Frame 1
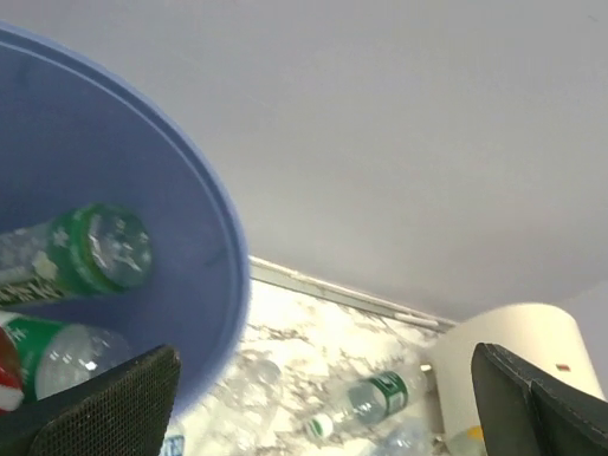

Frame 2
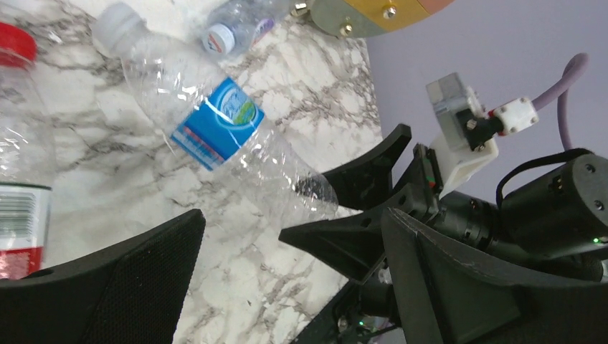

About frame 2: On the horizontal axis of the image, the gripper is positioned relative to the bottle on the right.
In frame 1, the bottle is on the left.
